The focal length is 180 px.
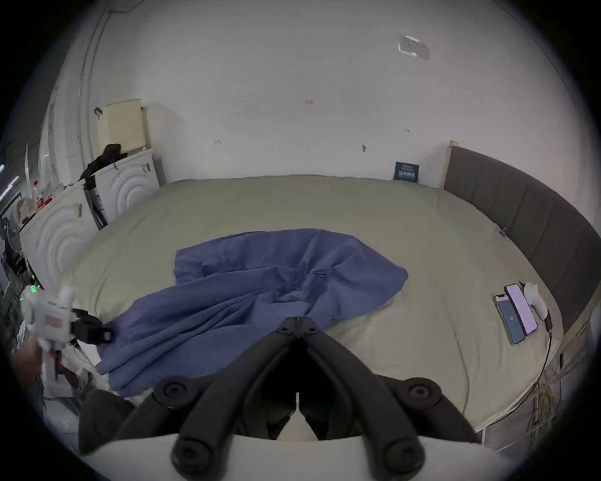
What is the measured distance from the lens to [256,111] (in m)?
0.868

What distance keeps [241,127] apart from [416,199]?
1051mm

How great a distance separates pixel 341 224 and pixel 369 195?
283mm

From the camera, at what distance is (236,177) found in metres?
1.126

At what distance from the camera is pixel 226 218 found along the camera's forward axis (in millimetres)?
539

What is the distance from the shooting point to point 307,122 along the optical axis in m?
0.893

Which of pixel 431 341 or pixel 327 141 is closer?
pixel 431 341

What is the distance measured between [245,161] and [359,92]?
0.831m

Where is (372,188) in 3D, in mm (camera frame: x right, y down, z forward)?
(322, -235, 742)

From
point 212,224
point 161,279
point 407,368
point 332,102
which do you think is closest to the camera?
point 407,368

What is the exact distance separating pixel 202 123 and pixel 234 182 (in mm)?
550

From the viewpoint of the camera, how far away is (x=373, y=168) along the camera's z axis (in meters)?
1.005

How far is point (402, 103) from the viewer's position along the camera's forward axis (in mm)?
736

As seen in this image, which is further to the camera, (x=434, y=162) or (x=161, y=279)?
(x=434, y=162)

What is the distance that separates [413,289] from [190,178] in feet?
4.870

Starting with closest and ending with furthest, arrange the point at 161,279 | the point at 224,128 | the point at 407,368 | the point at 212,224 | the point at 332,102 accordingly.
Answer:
the point at 407,368 → the point at 161,279 → the point at 212,224 → the point at 332,102 → the point at 224,128

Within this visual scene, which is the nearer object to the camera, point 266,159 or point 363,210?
point 363,210

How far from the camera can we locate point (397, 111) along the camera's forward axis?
2.542 feet

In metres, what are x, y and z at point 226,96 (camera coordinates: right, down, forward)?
(-0.463, -0.902, 0.809)

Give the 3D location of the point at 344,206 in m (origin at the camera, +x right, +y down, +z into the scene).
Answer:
(0.149, -0.117, 0.584)

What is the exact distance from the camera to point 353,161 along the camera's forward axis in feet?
3.279

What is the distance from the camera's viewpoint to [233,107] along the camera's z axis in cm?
85.3

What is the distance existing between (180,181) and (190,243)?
98.0 centimetres
